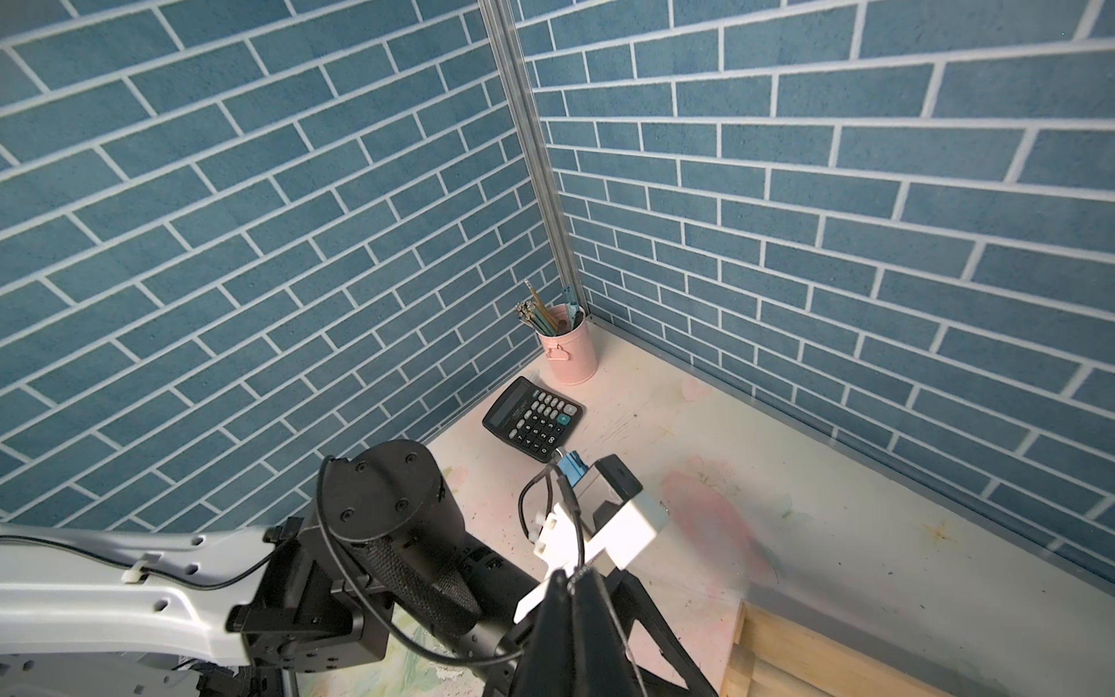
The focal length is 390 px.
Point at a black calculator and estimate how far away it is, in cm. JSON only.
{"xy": [532, 417], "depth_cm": 69.6}
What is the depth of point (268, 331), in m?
0.577
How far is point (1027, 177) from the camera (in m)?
0.288
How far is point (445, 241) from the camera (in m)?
0.693
